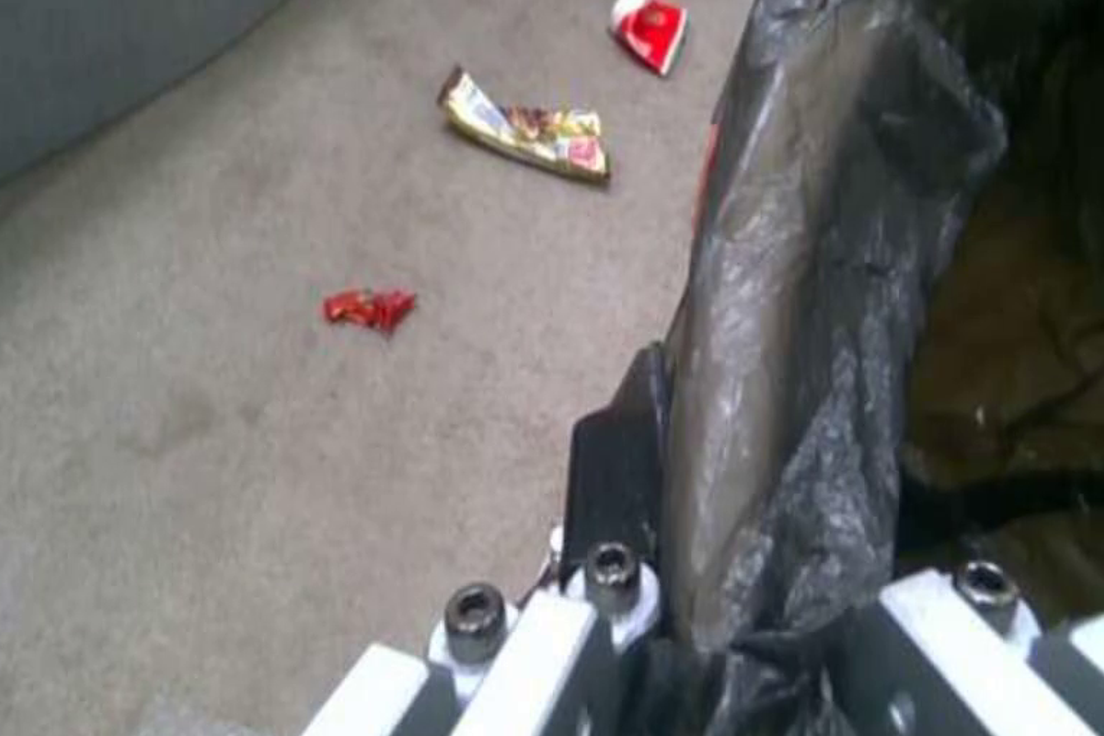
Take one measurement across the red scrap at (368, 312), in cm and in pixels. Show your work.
Physical span: about 7.1 cm
Endpoints: (322, 312), (409, 312)
Apparent span = 409 - 322 = 87 px
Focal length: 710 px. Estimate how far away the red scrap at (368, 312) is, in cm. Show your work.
Distance = focal length * physical span / apparent span = 710 * 7.1 / 87 = 57.9 cm
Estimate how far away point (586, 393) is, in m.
0.594
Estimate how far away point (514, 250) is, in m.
0.699
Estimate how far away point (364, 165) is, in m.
0.722
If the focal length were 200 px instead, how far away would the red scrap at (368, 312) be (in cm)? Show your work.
Distance = focal length * physical span / apparent span = 200 * 7.1 / 87 = 16.3 cm
